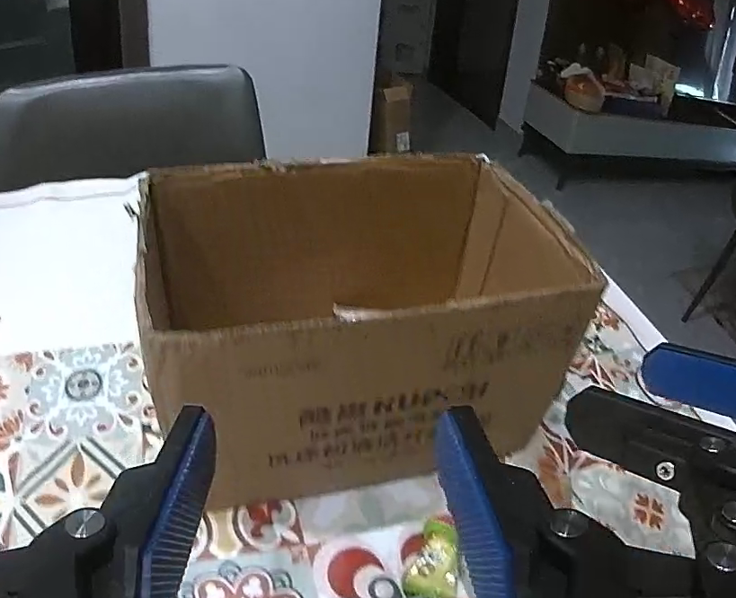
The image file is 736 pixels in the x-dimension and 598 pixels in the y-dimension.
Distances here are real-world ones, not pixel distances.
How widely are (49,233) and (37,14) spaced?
1.018 metres

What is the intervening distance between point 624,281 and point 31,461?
192.0 centimetres

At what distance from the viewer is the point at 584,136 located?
86.64 inches

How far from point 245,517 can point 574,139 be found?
2278mm

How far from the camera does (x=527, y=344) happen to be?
27.6cm

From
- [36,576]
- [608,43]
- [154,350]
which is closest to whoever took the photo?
[36,576]

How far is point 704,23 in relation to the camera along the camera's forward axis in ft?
6.571

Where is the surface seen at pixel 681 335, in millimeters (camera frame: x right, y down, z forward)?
(1044, 127, 1626)

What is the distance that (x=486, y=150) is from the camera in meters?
2.619

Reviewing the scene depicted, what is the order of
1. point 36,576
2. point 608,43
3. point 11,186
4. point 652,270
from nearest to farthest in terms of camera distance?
point 36,576 < point 11,186 < point 652,270 < point 608,43

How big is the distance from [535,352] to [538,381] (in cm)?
3.0

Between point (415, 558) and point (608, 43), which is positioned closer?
point (415, 558)

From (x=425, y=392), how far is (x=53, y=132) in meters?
0.593

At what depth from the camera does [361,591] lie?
28.0 cm

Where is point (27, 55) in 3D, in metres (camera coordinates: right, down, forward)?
(-0.891, -0.643, 1.153)

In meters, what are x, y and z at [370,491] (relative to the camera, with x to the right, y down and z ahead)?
(0.003, 0.121, 0.334)

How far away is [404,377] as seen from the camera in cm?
26.3

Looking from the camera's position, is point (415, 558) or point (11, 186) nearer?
point (415, 558)

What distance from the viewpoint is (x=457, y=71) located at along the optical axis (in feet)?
10.639

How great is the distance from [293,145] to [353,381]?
131.9 centimetres

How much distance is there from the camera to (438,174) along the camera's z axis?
1.207 feet

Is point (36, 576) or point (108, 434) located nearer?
point (36, 576)

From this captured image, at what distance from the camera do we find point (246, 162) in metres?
0.683
